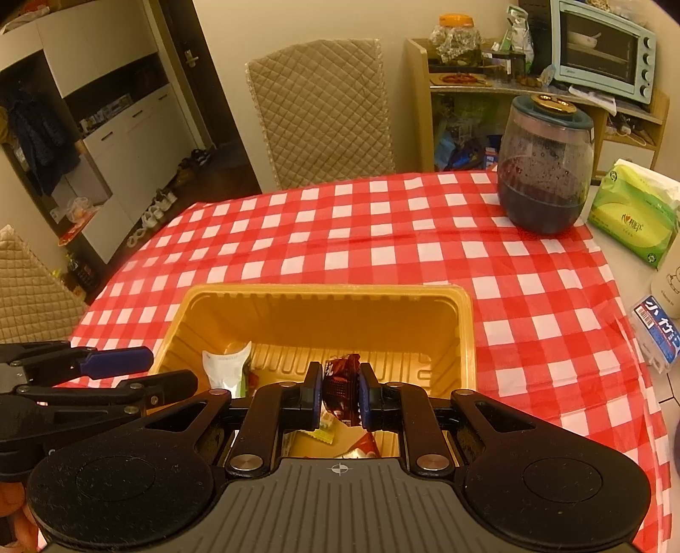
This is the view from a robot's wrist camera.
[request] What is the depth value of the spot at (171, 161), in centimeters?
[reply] 232.3 centimeters
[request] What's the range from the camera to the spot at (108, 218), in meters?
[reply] 1.720 meters
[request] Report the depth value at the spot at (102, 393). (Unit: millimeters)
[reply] 112 millimeters
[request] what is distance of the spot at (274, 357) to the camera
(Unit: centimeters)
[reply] 31.1 centimeters
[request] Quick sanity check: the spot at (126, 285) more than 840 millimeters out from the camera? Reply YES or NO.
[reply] NO
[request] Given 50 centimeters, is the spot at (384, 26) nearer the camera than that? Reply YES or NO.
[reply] NO
